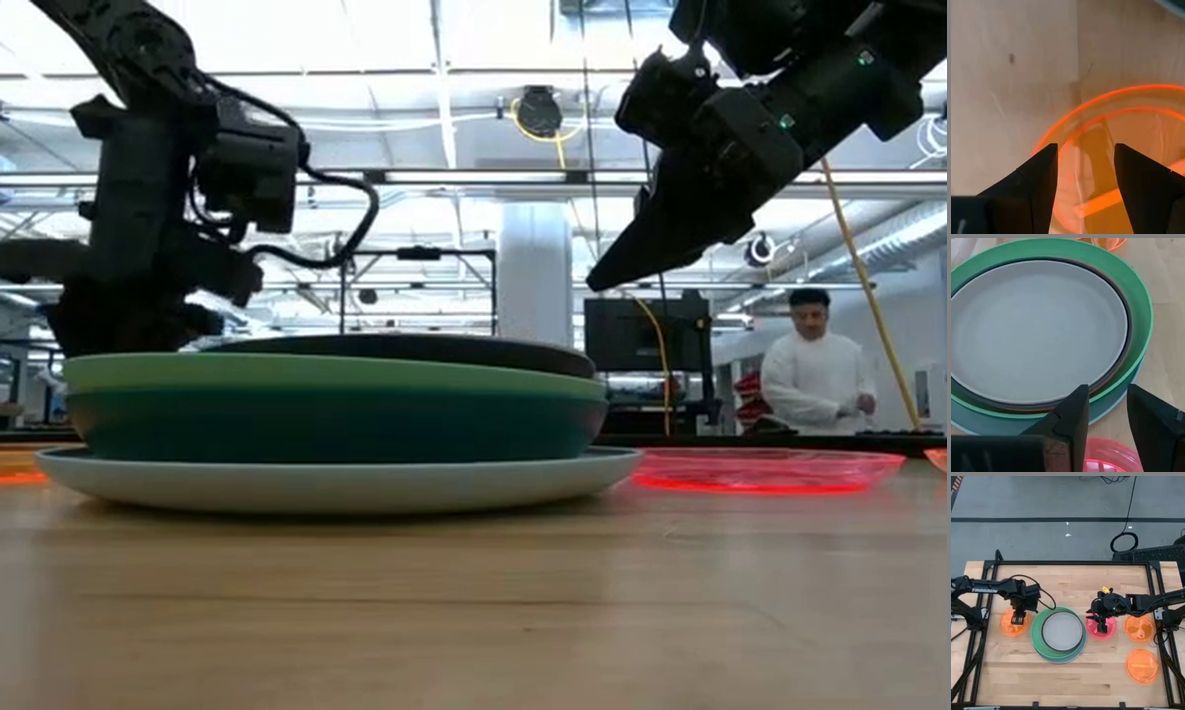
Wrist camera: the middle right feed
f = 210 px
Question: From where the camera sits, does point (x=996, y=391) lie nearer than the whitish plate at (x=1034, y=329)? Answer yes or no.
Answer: yes

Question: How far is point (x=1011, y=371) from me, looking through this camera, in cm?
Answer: I'd say 20 centimetres.

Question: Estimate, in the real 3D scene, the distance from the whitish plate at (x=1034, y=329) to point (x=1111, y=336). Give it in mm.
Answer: That's roughly 85 millimetres.

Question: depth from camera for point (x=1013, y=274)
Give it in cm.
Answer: Its depth is about 26 centimetres.

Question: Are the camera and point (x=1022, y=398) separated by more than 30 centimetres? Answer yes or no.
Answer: no

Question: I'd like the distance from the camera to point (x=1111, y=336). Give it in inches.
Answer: About 8 inches from the camera.

